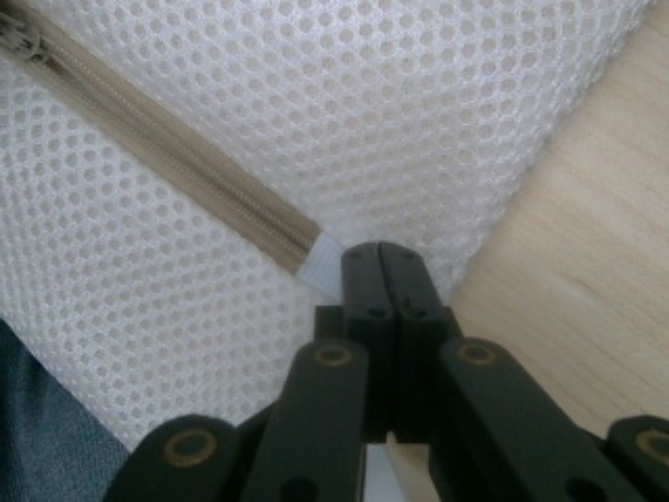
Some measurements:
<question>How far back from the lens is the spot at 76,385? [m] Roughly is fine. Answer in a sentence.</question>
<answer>The camera sees the spot at 76,385 at a depth of 0.12m.</answer>
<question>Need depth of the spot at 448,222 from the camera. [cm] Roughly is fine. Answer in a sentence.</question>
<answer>The distance from the camera to the spot at 448,222 is 11cm.</answer>
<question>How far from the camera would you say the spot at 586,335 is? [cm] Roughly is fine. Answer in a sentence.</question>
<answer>The spot at 586,335 lies at roughly 11cm from the camera.</answer>
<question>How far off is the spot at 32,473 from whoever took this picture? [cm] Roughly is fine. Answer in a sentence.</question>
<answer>In camera coordinates, the spot at 32,473 has a depth of 17cm.</answer>
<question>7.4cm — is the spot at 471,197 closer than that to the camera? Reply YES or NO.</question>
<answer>NO</answer>
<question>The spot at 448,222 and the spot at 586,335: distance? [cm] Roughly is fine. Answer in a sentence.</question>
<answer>The spot at 448,222 and the spot at 586,335 sit about 4cm from each other.</answer>
